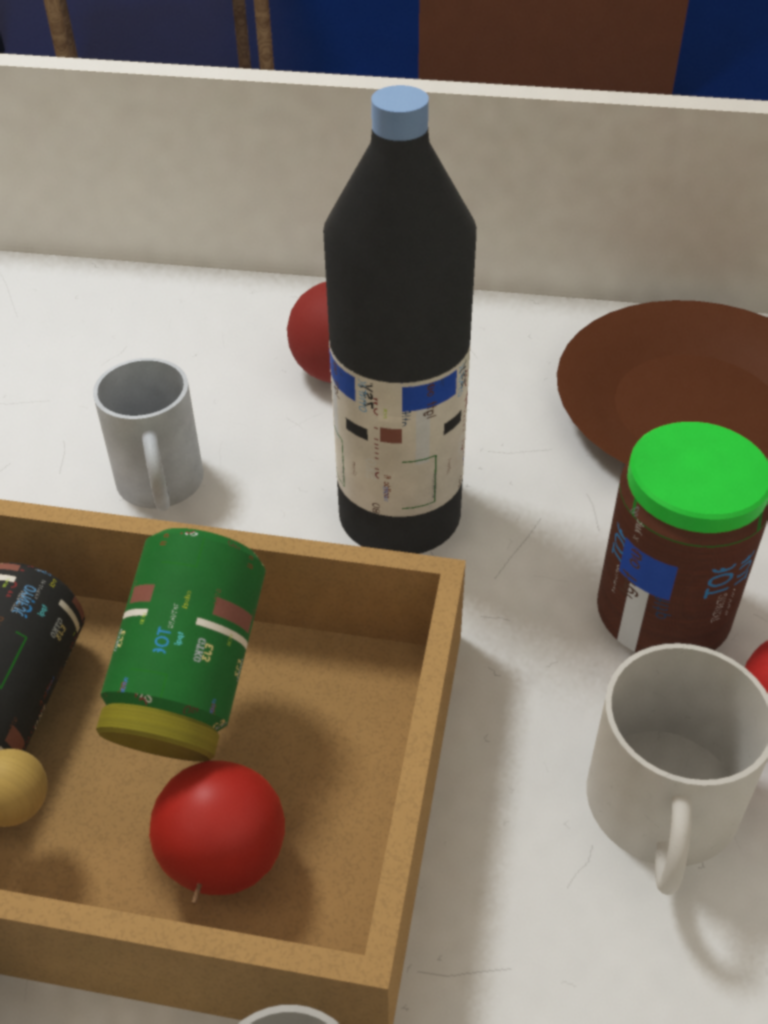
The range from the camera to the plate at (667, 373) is 92 cm.
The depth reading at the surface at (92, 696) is 71 cm.
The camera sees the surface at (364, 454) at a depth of 73 cm.
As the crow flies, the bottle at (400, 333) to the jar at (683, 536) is 20 cm.
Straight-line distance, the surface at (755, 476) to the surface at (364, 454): 24 cm.
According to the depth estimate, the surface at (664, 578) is 67 cm from the camera.
